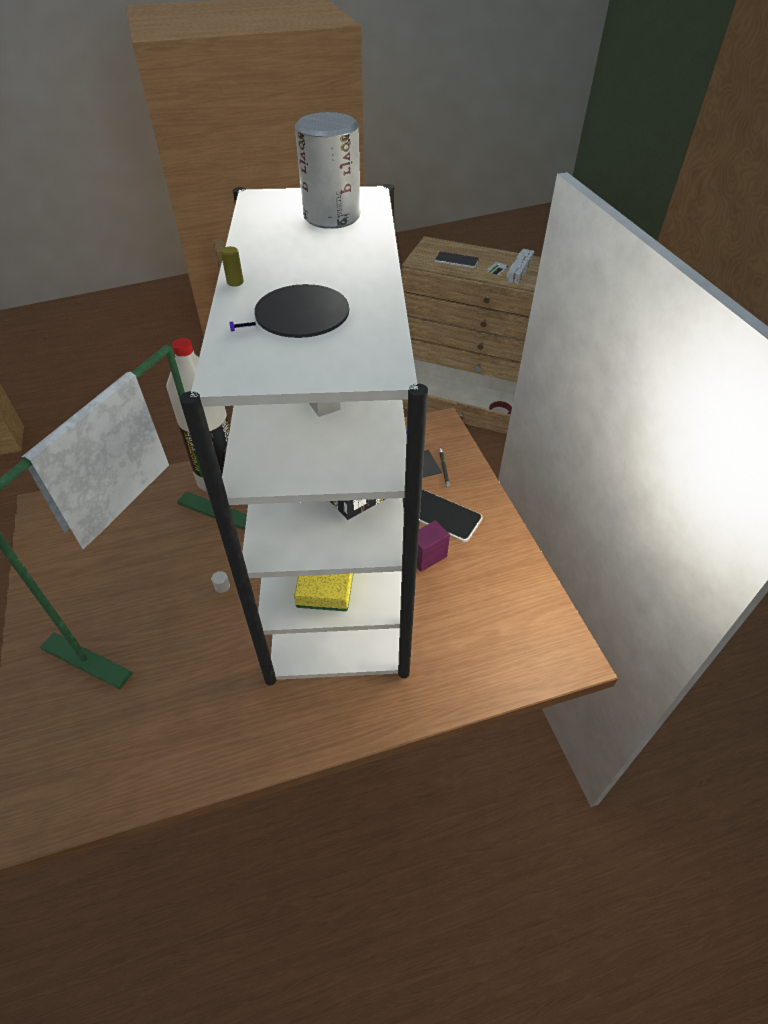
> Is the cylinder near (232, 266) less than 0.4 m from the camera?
Nope.
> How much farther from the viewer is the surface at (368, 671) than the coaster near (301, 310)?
0.314 m.
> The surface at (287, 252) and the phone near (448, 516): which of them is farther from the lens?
The phone near (448, 516).
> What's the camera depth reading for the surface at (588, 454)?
1.207 m.
